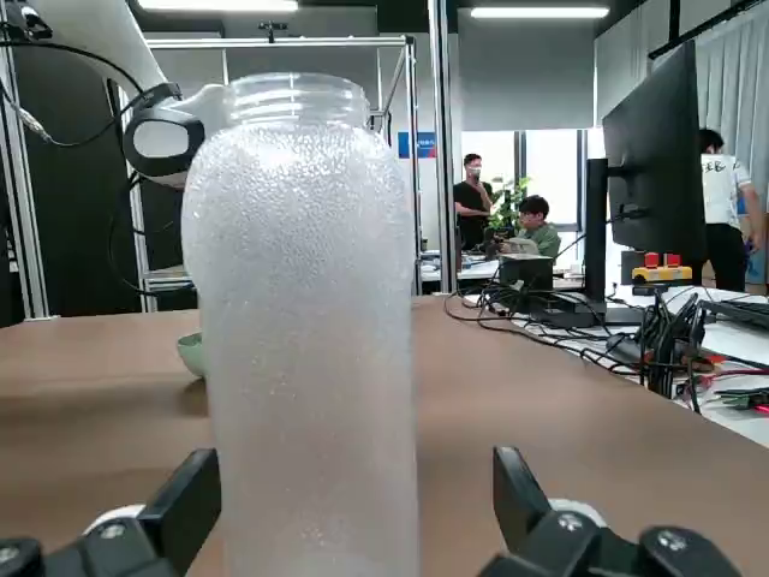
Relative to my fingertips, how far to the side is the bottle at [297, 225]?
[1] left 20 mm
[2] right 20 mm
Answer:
[1]
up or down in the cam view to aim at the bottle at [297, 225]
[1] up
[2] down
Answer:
[1]
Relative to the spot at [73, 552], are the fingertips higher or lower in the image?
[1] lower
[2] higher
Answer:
[2]
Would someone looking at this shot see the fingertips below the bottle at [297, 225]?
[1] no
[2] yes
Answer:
[2]
